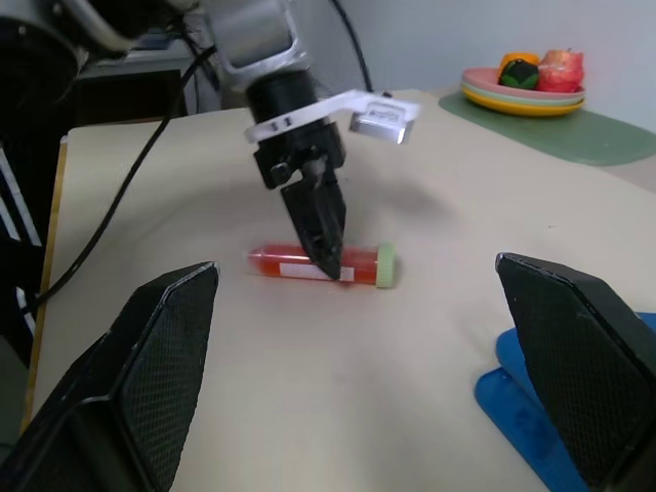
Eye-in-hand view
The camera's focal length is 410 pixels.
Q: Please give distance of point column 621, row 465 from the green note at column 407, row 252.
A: no green note visible
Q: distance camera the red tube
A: about 0.306 metres
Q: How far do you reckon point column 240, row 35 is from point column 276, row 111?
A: about 0.050 metres
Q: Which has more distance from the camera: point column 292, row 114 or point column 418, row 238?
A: point column 418, row 238
